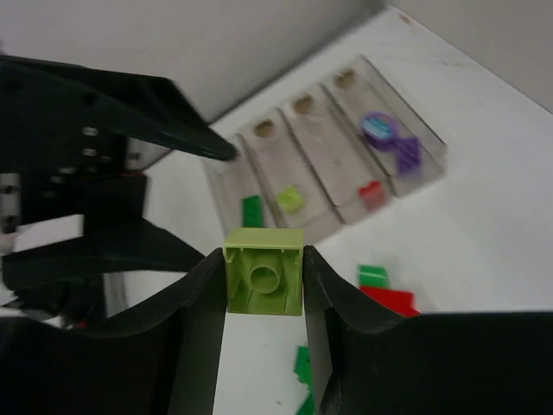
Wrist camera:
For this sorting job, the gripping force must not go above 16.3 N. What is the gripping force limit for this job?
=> The gripping force limit is 16.3 N.
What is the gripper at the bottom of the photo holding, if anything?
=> It is holding a lime green toy brick between its two dark fingers.
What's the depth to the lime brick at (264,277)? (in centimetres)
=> around 13.5 cm
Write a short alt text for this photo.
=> A robot gripper holds a lime green toy brick above a white table, with another black gripper at the left and a clear sorting container behind.
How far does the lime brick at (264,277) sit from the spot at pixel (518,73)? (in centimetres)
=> around 50.4 cm
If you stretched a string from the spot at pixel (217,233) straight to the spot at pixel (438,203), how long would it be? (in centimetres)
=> around 34.6 cm
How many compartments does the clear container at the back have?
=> Four compartments
